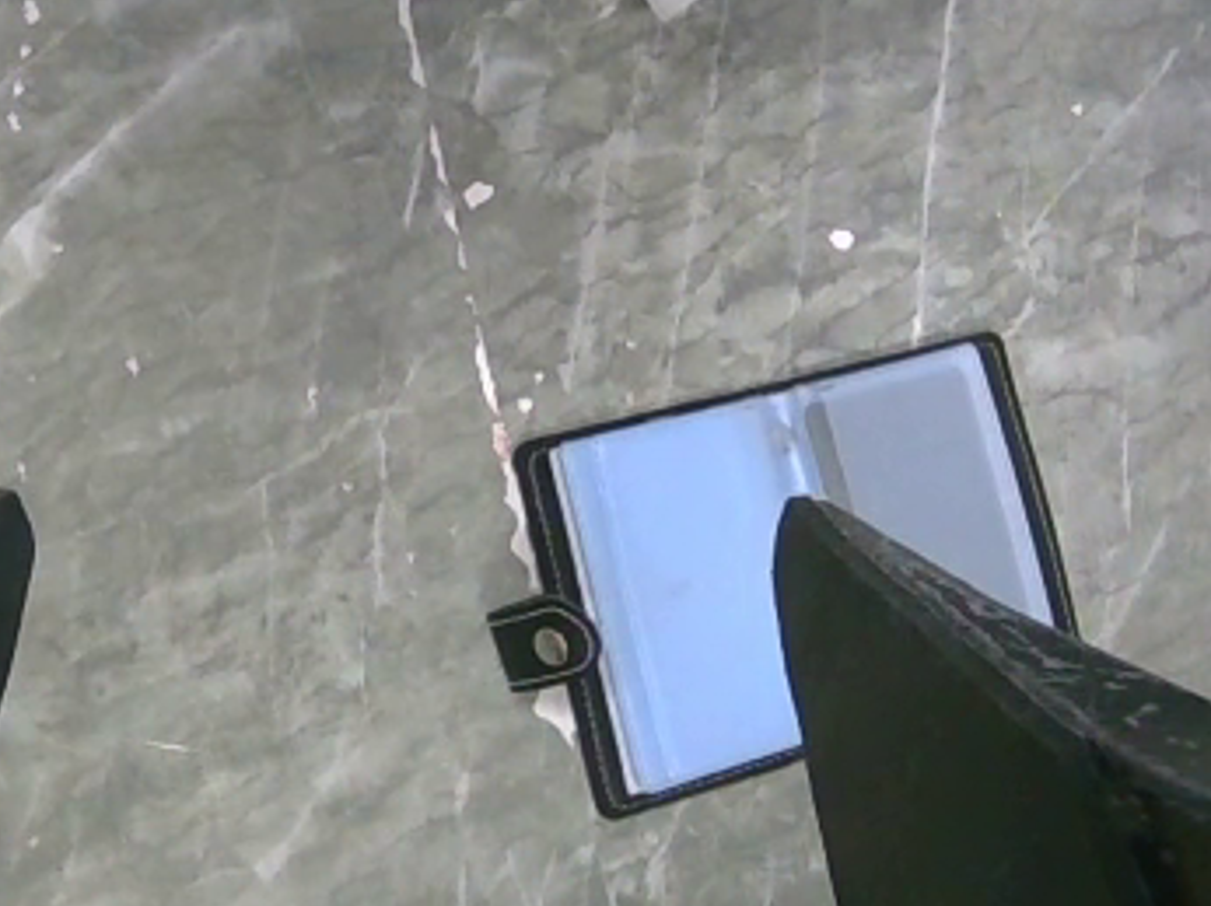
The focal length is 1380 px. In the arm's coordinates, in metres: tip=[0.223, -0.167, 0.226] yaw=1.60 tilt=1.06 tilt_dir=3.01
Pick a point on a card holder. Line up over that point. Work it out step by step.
Card holder: at (652, 508)
Where the gripper would land: (250, 574)
Gap right in the image ≈ 0.108 m
Gap up in the image ≈ 0.018 m
Image right, in the arm's axes = (cos(yaw), sin(yaw)) = (cos(1.60), sin(1.60)) = (-0.029, 1.000)
Image up, in the arm's axes = (-sin(yaw), cos(yaw)) = (-1.000, -0.029)
Move = gap right * image right + gap up * image up = 0.108 * (-0.029, 1.000) + 0.018 * (-1.000, -0.029) = (-0.021, 0.107) m
Target = tip + move = (0.223, -0.167) + (-0.021, 0.107) = (0.202, -0.060) m
Length of the move = sqrt((-0.021)^2 + 0.107^2) = 0.109 m
Lined up already (within 0.02 m)? 0.109 >= 0.02, so no
